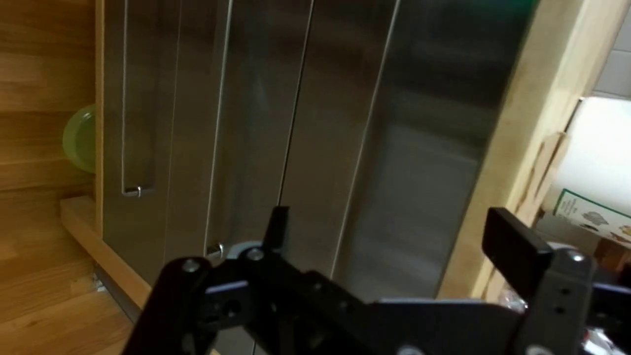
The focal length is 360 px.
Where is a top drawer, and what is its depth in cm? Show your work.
Pixel: (429, 163)
Opposite edges: (371, 123), (482, 160)
Size in the image = √((482 − 371)² + (160 − 123)²) = 117 px
Physical size ≈ 9.4 cm
Depth = focal length × physical size / size in the image = 360 × 9.4 / 117 = 28.9 cm
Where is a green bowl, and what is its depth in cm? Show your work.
Pixel: (82, 138)
Opposite edges: (79, 110), (79, 168)
Size in the image = 168 − 110 = 58 px
Physical size ≈ 13.9 cm
Depth = focal length × physical size / size in the image = 360 × 13.9 / 58 = 86.3 cm
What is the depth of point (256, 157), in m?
0.42
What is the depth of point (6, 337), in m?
0.88
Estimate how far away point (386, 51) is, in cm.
29.1
